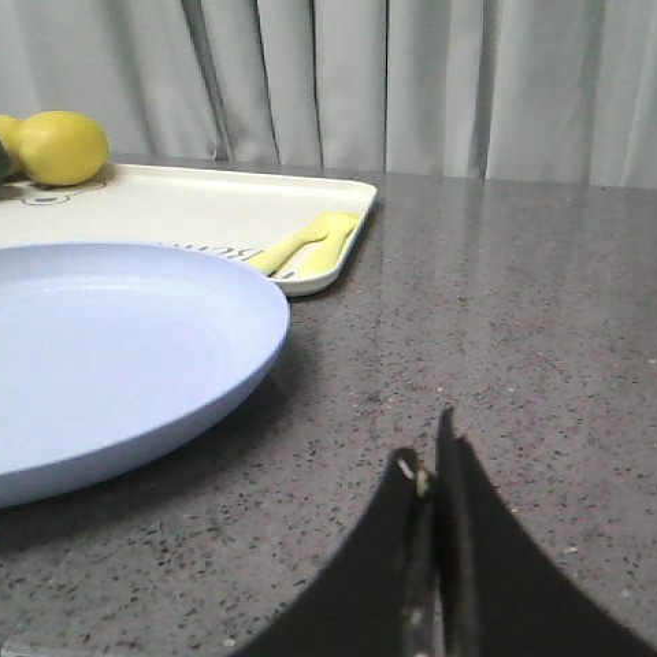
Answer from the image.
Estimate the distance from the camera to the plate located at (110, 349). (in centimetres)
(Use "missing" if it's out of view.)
34
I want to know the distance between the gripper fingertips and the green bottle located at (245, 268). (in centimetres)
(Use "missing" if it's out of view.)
missing
